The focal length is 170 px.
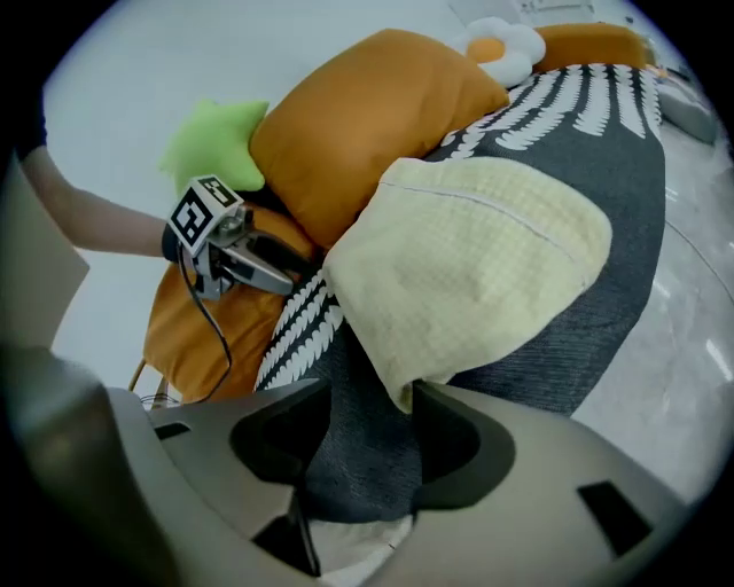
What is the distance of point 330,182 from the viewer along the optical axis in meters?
0.261

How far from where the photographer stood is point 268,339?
0.299 metres

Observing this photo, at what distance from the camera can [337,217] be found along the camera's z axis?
29.9 cm

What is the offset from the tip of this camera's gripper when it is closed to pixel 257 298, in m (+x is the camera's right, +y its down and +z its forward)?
(-0.206, -0.041, 0.189)

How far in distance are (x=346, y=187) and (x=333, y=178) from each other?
0.028m

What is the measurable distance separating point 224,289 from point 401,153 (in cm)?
33.9

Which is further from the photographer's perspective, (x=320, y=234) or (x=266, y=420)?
(x=320, y=234)

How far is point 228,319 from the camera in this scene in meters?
0.266

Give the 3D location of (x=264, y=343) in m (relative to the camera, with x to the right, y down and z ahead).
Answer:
(-0.200, 0.097, 0.293)

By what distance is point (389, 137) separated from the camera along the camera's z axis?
219mm

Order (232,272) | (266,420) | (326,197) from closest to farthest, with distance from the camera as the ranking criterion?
(266,420)
(232,272)
(326,197)

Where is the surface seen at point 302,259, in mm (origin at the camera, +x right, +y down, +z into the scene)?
(-108, -52, 263)

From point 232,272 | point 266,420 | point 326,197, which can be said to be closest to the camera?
point 266,420

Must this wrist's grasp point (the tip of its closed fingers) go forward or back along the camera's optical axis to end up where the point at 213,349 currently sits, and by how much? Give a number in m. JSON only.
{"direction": "forward", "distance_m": 0.136}

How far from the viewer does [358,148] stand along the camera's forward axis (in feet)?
0.755

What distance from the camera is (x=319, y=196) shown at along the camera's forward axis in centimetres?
27.8

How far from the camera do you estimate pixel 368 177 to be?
0.255m

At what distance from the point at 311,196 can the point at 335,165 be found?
0.071 meters

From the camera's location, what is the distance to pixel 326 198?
279 mm

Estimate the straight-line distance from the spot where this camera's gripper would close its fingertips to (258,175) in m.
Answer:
0.416

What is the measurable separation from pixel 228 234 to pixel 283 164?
0.187 m

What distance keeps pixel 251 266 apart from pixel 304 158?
0.215 m

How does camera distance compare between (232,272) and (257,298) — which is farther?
(257,298)

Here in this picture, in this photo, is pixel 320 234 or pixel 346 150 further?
pixel 320 234

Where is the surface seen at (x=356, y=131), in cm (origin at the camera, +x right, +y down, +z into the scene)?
(-2.2, -25.7, 21.7)

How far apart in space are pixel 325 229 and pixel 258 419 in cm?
32.5

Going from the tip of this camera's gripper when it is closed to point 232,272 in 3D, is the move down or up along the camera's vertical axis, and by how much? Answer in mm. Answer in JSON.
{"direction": "up", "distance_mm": 78}
